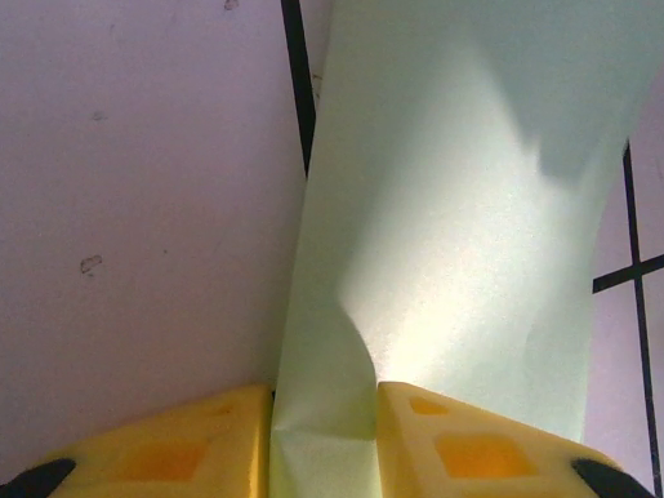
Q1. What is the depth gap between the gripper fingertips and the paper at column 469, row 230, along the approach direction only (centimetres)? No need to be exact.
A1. Approx. 3 centimeters.

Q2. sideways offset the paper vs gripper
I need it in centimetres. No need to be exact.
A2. 3 centimeters right, approximately.

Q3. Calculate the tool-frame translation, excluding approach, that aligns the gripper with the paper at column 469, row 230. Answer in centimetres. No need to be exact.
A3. Go 3 centimeters right and 2 centimeters up.

